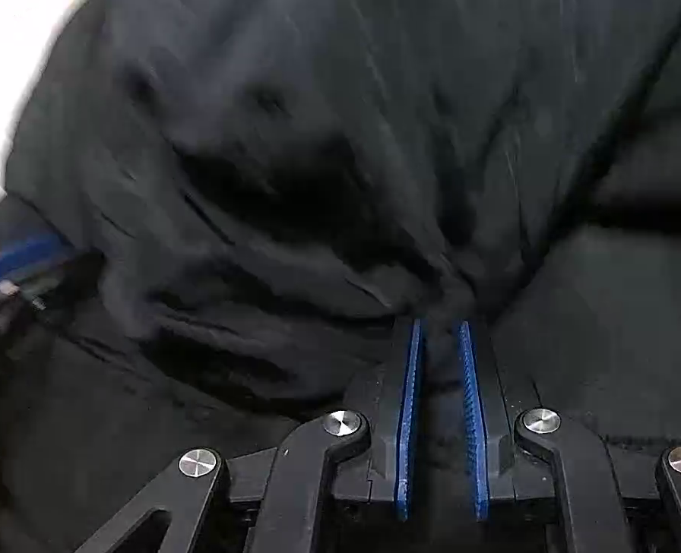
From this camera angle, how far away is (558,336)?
0.317 feet

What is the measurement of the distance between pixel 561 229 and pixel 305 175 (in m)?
0.07

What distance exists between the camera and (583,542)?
49mm

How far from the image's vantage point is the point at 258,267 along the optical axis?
0.408 feet

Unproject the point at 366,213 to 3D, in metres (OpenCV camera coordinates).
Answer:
(0.006, -0.016, 0.115)

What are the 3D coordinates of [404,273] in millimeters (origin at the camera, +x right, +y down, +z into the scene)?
(16, -1, 116)

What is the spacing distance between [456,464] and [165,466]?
7.6 cm

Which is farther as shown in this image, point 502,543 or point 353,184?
point 353,184

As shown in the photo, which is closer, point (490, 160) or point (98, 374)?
point (490, 160)

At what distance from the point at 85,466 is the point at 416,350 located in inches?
4.19

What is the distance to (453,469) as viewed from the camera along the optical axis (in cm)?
9.3

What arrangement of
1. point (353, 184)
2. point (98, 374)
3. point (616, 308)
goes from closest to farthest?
1. point (616, 308)
2. point (353, 184)
3. point (98, 374)

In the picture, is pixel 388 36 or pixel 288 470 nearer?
pixel 288 470

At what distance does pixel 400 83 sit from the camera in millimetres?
107

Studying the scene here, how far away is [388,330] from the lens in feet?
0.38

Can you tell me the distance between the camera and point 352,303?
0.385ft

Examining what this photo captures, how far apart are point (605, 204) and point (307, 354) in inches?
3.35

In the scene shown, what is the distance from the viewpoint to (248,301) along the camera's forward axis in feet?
0.41

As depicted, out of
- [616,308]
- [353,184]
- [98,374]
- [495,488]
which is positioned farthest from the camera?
[98,374]

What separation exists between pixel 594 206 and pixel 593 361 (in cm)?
4.1

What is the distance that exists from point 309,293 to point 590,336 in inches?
2.74

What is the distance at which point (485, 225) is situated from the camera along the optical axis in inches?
4.29

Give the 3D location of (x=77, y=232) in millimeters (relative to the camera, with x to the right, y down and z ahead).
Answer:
(-103, -13, 161)
